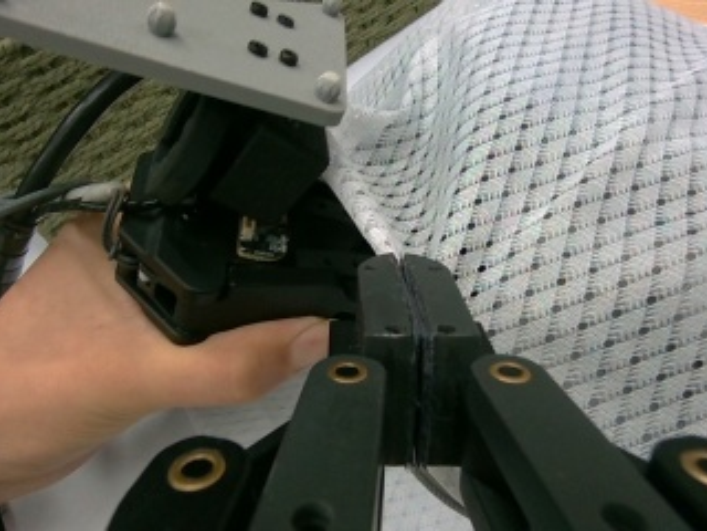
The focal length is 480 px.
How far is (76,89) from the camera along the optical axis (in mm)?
269

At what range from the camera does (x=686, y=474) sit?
0.174 feet

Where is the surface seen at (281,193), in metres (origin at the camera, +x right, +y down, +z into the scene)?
(-0.019, -0.019, 0.130)

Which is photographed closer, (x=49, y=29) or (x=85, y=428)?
(x=49, y=29)

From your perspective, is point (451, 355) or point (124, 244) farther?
point (124, 244)

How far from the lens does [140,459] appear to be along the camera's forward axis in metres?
0.22

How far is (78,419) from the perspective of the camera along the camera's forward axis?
14.3cm

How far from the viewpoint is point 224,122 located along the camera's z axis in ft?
0.38

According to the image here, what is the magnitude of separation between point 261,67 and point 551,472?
94 mm

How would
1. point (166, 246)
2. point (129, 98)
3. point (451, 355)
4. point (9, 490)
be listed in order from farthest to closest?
point (129, 98), point (9, 490), point (166, 246), point (451, 355)

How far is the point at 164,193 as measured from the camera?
0.420 feet

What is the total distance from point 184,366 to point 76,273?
5.2 cm

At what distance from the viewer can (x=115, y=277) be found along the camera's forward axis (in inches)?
5.79

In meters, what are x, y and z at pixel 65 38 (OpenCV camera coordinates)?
(-0.052, -0.041, 0.086)

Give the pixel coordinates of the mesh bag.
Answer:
(599, 200)

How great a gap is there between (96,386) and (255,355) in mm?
47

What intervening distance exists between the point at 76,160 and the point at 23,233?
0.500 feet

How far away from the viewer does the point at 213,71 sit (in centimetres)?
9.6
